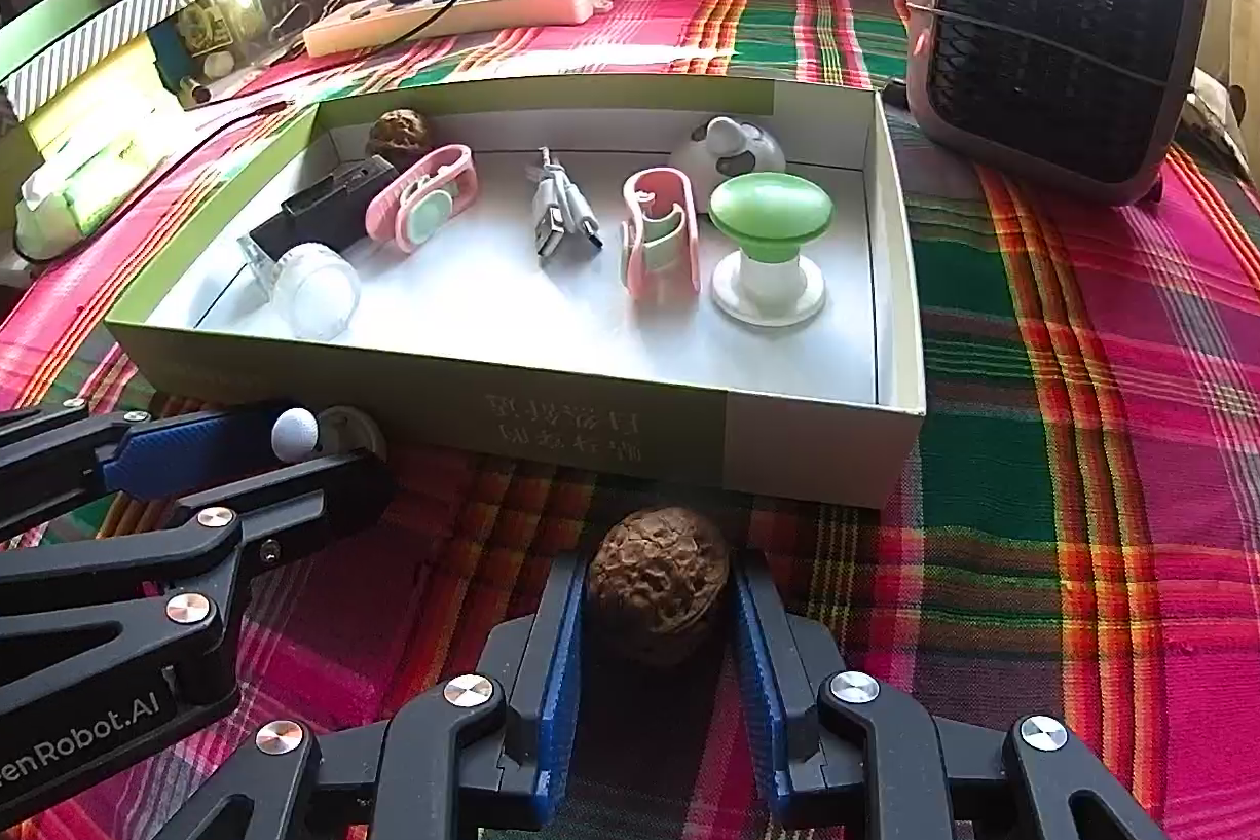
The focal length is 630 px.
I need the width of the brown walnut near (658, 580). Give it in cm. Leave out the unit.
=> 2.4
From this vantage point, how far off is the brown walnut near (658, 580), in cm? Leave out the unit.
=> 10.3
